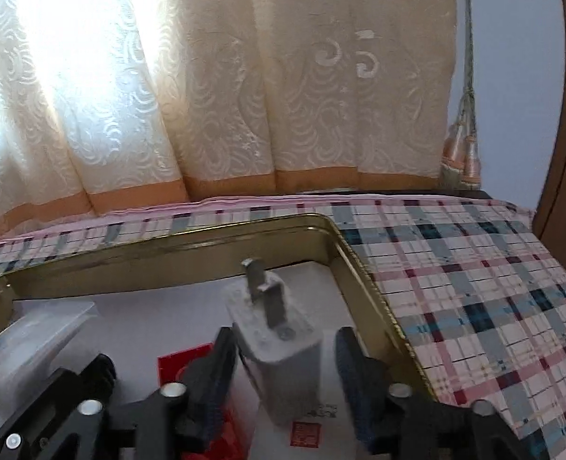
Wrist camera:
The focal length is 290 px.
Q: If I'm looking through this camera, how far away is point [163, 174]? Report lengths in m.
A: ~0.308 m
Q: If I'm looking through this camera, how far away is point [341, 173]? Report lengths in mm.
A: ~323 mm
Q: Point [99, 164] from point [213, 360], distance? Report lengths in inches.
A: ~12.2 in
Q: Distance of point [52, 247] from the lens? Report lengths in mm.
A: ~275 mm
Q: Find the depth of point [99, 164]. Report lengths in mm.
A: ~289 mm
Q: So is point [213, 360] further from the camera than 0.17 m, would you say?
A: no
